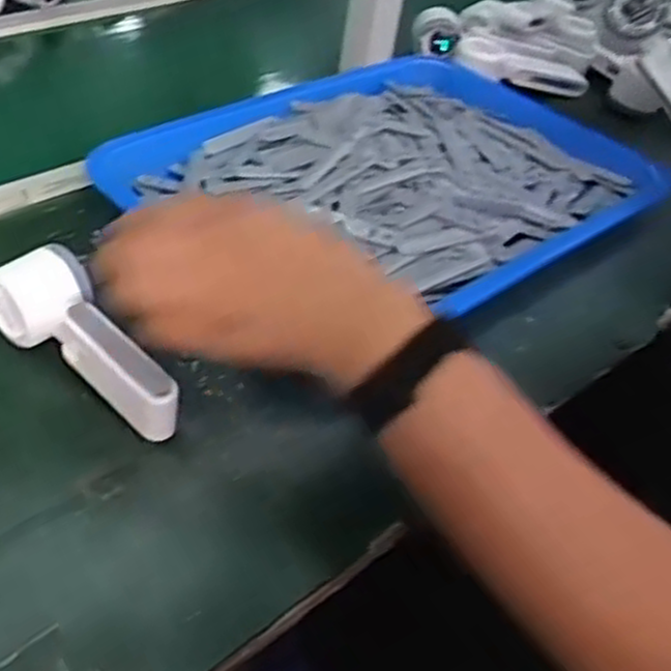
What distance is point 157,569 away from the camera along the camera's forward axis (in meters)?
0.468

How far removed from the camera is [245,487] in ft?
1.643

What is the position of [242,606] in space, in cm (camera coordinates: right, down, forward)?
(-5.3, 15.1, 46.8)

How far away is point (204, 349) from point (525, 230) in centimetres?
37.1

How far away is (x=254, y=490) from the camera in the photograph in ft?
1.646

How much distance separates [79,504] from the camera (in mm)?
476

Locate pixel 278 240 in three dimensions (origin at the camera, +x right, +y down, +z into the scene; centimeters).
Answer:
(-3.2, -5.2, 44.4)

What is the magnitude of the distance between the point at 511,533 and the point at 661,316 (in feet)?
1.133

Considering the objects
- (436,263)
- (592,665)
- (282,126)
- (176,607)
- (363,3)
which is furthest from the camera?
(363,3)

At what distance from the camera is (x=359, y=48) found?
2.927 feet

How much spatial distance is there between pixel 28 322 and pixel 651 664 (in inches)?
15.61

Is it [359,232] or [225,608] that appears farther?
[359,232]

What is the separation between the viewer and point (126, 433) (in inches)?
20.06

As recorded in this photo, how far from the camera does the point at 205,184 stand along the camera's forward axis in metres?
0.692

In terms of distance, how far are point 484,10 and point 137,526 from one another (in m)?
0.860

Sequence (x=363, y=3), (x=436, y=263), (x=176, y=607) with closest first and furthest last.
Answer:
(x=176, y=607)
(x=436, y=263)
(x=363, y=3)

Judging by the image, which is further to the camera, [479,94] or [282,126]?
[479,94]

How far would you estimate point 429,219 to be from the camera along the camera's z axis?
0.692 metres

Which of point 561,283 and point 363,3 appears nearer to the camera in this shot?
point 561,283

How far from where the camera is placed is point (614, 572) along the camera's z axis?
0.405 m

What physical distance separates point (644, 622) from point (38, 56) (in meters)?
0.992

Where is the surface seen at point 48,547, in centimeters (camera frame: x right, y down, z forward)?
(-16.5, 12.1, 46.2)

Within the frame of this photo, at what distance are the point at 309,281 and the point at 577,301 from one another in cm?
29.9
